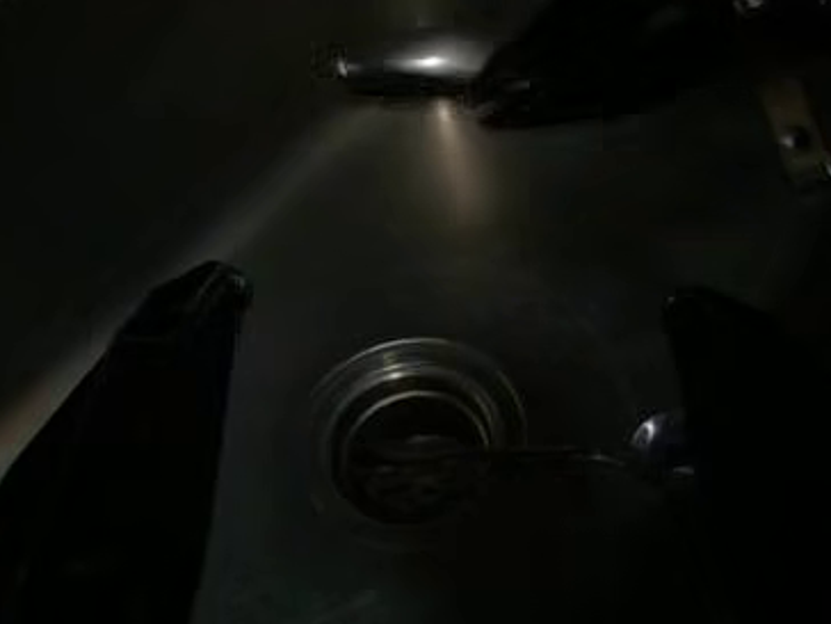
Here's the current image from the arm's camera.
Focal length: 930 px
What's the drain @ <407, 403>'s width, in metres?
About 0.098 metres.
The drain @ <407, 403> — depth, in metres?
About 0.447 metres.
